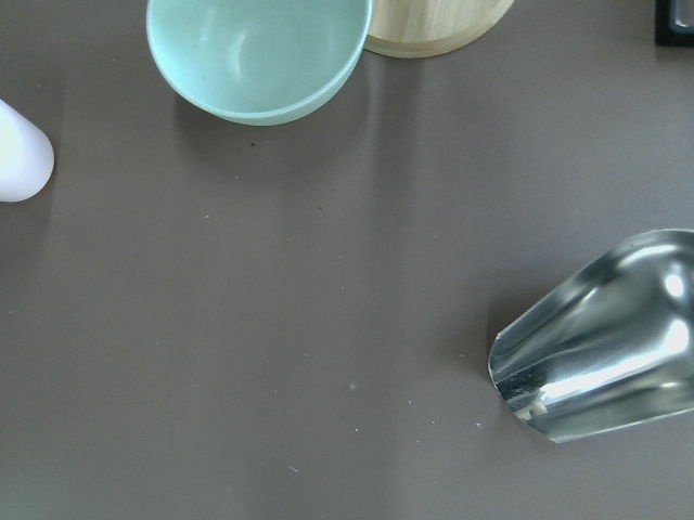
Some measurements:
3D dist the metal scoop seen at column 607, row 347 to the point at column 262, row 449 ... 22 centimeters.
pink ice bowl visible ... No.
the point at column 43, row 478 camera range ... 34 centimeters.
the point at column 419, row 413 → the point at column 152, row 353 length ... 18 centimeters.
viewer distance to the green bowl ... 35 centimeters.
